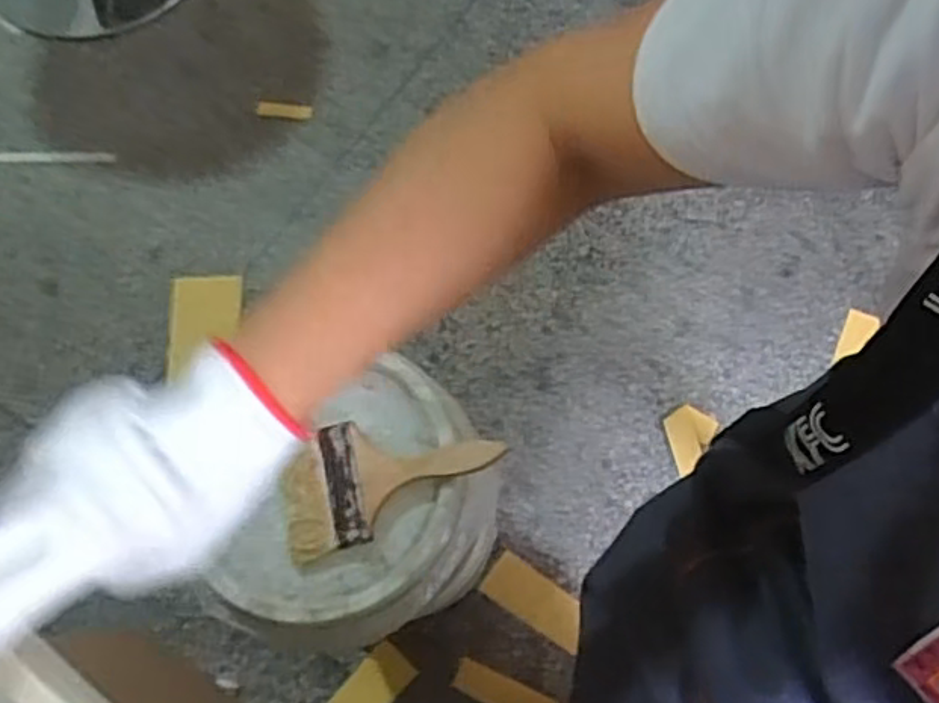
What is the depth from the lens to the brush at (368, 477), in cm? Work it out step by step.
Opposite edges: (295, 564), (497, 441)
Real span across the line of sight ~ 20.1 cm
Apparent span = sqrt((497 - 295)**2 + (564 - 441)**2) = 237 px
Focal length ~ 890 px
Distance from the camera = focal length * real span / apparent span = 890 * 20.1 / 237 = 75.5 cm
